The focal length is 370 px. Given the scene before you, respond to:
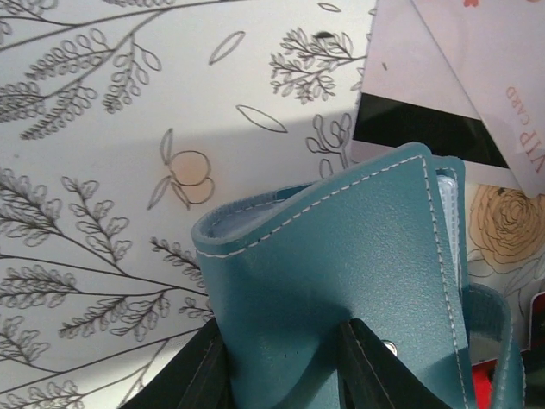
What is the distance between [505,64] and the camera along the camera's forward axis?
108mm

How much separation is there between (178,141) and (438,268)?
0.076 m

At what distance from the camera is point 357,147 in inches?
4.02

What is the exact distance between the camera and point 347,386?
0.291 feet

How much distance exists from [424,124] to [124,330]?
9.9 centimetres

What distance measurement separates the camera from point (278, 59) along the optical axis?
92 mm

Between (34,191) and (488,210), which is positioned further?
(488,210)

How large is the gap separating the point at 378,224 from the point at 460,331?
46mm

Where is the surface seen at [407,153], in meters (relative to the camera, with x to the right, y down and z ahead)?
(0.033, -0.013, 0.090)

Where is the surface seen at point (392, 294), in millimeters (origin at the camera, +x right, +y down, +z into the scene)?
(31, 23, 96)

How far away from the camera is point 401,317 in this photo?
0.099m

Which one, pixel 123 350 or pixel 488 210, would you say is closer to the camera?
pixel 123 350

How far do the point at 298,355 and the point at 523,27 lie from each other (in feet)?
0.372

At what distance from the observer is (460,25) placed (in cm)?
10.2

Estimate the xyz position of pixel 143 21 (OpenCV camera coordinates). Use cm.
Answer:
(-2.8, -4.0, 8.2)

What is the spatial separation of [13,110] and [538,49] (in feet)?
0.465

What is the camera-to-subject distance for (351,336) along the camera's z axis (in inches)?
3.18

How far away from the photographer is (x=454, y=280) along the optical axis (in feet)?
0.342

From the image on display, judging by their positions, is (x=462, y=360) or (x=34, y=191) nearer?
(x=34, y=191)

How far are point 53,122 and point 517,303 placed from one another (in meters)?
0.155

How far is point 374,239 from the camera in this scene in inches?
3.61
